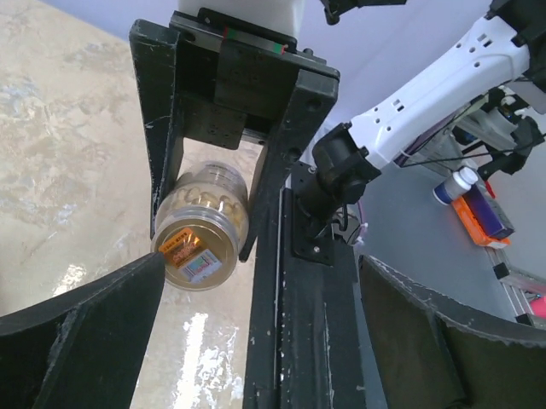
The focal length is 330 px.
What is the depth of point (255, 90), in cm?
18.0
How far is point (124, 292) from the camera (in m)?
0.107
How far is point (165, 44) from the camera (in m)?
0.147
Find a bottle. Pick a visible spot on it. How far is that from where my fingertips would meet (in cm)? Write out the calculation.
Where the fingertips would meet: pixel (260, 262), depth ≈ 14.8 cm
Bottle: pixel (461, 179), depth ≈ 72.9 cm
Forward = object depth - fingertip depth = 72.9 - 14.8 = 58.1 cm
Right of the fingertips ≈ 41.3 cm
Down from the fingertips ≈ -8.6 cm
Total distance = √(forward² + right² + down²) = √(58.1² + 41.3² + (-8.6)²) = 71.8 cm
